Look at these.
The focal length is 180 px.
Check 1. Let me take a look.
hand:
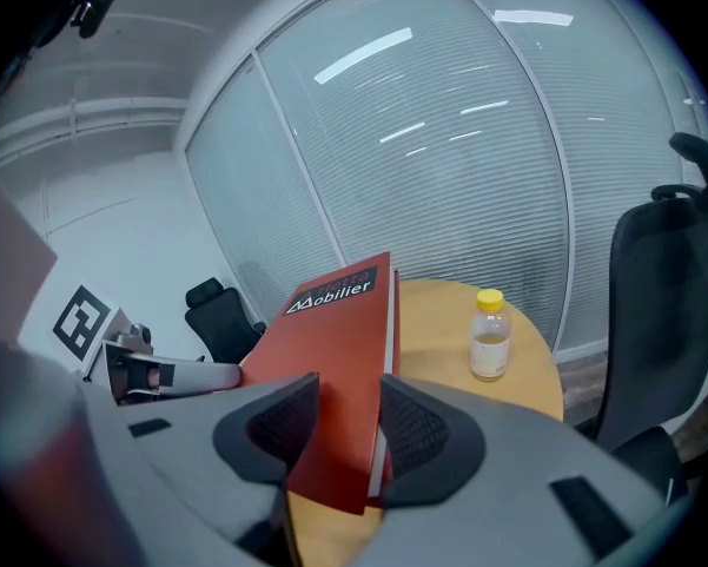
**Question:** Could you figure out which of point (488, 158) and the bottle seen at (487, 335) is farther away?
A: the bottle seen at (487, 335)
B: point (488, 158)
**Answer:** B: point (488, 158)

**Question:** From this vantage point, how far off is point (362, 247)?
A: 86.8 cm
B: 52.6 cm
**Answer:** A: 86.8 cm

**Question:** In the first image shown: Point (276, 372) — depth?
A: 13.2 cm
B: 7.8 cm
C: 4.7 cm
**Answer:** A: 13.2 cm

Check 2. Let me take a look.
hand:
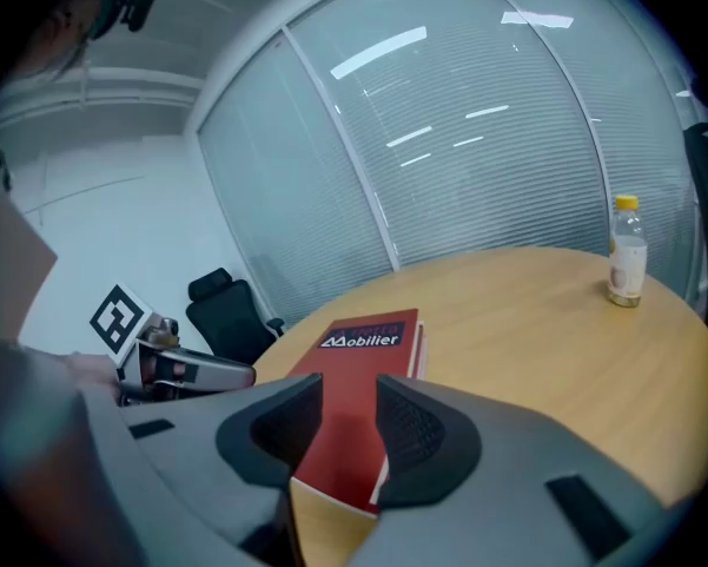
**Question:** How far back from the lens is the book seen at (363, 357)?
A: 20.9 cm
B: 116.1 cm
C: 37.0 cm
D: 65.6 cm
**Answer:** A: 20.9 cm

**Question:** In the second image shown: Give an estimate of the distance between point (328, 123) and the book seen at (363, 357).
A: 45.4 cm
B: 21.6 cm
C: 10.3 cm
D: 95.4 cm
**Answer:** D: 95.4 cm

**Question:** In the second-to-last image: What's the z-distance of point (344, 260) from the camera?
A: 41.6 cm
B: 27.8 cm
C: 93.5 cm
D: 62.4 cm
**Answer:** C: 93.5 cm

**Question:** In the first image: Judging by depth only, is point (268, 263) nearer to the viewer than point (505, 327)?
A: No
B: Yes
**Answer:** A: No

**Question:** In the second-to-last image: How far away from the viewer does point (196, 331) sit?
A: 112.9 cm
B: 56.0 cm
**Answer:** A: 112.9 cm

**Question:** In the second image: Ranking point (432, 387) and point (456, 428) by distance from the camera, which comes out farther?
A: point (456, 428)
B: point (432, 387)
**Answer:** B: point (432, 387)

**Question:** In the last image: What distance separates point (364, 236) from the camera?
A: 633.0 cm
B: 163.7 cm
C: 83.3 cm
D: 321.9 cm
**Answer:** C: 83.3 cm

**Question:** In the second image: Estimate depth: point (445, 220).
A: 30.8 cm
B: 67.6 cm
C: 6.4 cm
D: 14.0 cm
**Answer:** B: 67.6 cm

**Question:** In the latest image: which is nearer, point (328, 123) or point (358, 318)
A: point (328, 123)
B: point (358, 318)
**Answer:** B: point (358, 318)

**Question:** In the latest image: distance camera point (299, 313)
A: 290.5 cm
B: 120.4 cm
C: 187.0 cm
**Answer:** B: 120.4 cm

